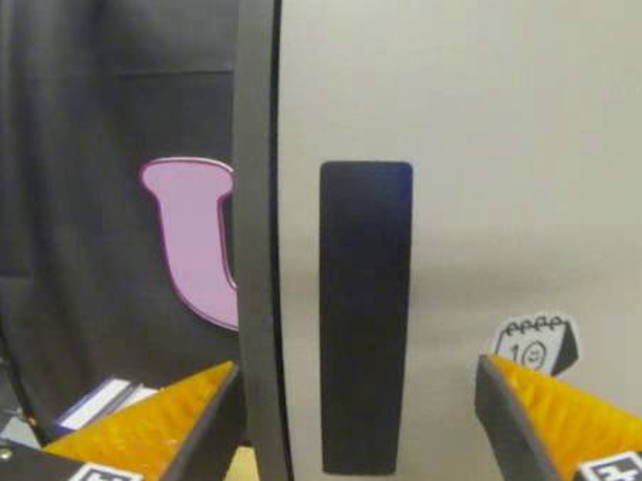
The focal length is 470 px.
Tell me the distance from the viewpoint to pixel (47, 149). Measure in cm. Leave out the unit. 66.1
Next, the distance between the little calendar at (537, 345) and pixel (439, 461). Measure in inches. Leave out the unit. 3.1
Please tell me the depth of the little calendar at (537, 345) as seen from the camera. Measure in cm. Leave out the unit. 18.2
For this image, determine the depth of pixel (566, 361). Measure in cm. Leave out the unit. 18.4
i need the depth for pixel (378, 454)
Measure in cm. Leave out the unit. 19.2
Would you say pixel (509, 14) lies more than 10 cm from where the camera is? yes
